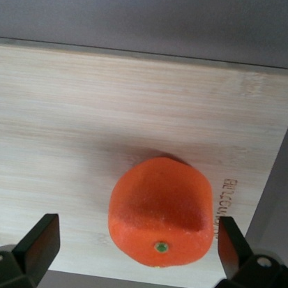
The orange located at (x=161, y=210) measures 6.7cm across.
